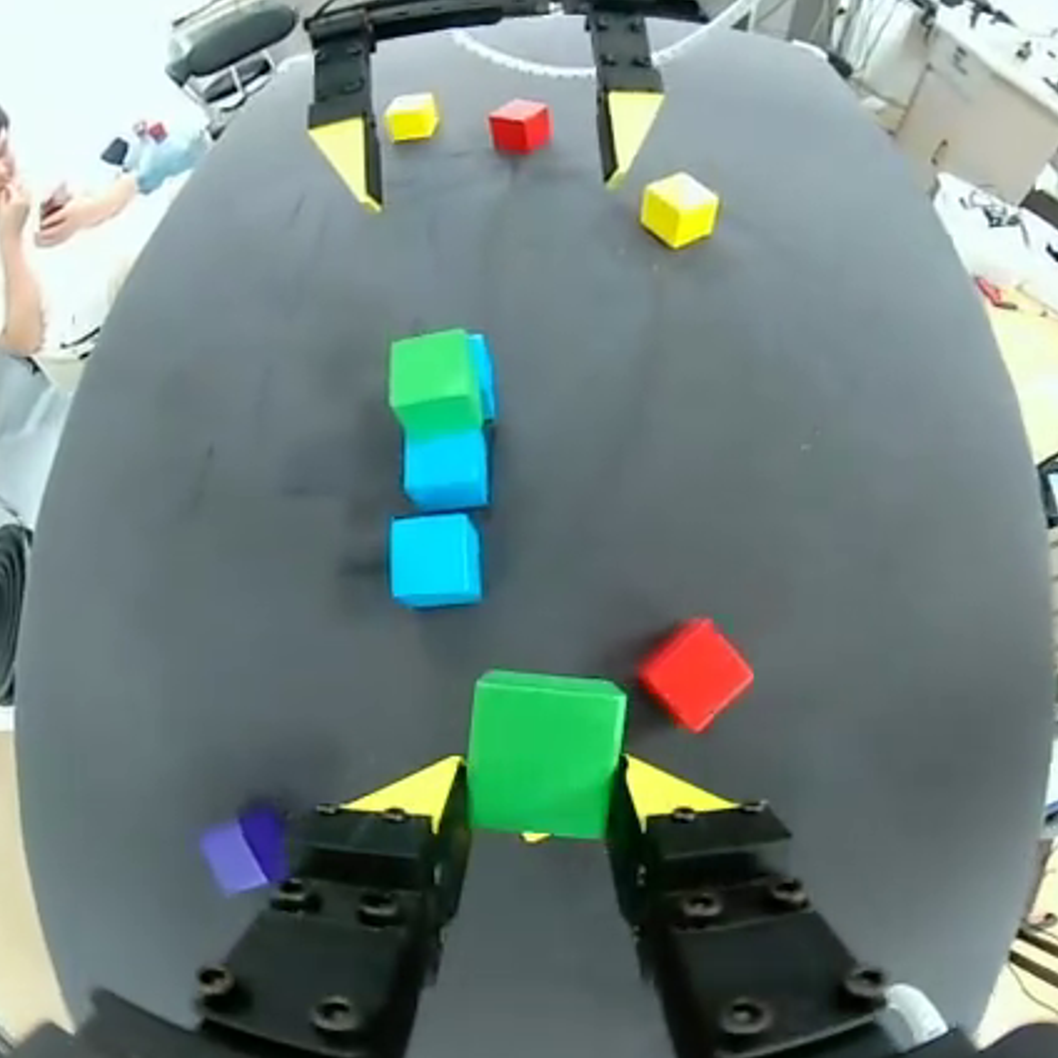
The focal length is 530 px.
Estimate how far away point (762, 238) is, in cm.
25.8
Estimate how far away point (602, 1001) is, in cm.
18.0
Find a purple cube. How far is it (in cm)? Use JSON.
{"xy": [240, 852], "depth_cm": 17.7}
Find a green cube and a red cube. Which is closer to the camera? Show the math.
Green cube: at (545, 752), depth ≈ 9.8 cm
Red cube: at (697, 674), depth ≈ 18.3 cm
Comparison: 9.8 < 18.3
Closer: green cube
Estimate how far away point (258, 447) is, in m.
0.248
